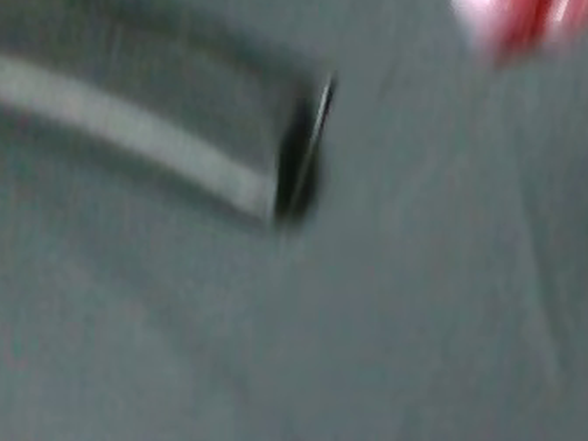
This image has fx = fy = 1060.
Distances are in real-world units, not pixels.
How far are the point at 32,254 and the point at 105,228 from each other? Around 3.1 cm.
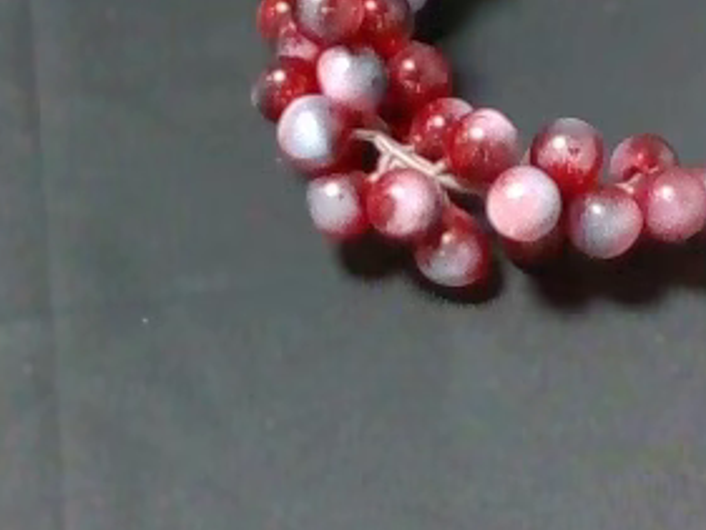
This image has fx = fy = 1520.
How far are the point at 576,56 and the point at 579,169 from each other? Around 6.9 cm.
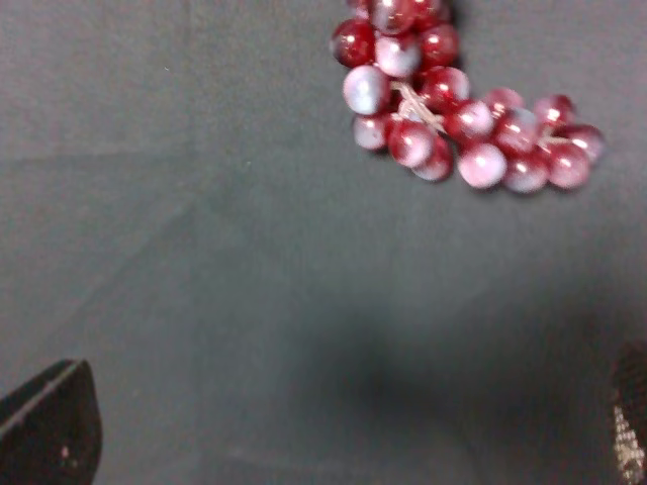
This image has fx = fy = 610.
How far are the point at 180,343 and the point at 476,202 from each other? Around 15.1 cm.
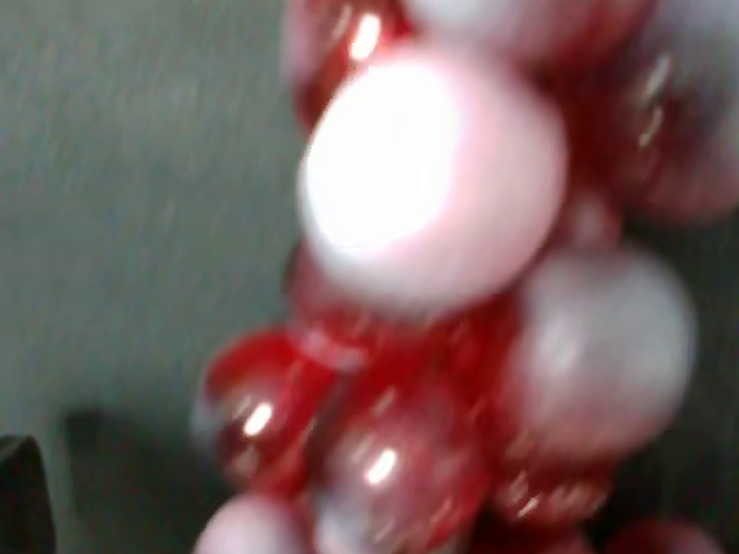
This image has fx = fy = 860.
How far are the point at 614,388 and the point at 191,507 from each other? Around 7.6 cm.
